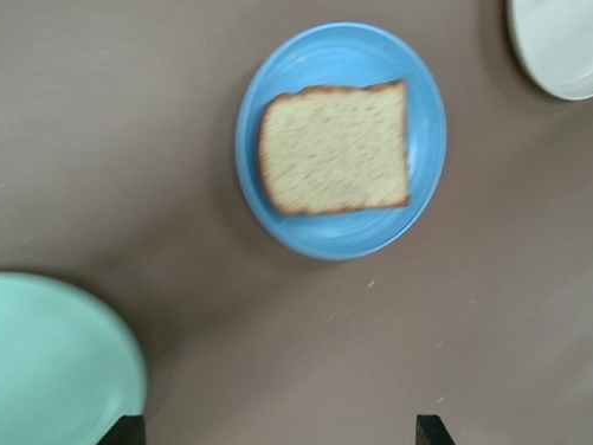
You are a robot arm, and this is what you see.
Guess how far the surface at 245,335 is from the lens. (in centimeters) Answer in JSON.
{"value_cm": 43}
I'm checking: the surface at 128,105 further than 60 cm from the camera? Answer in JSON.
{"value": false}
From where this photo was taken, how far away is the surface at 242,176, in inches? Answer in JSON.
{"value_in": 15}
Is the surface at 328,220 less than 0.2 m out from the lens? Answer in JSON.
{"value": false}
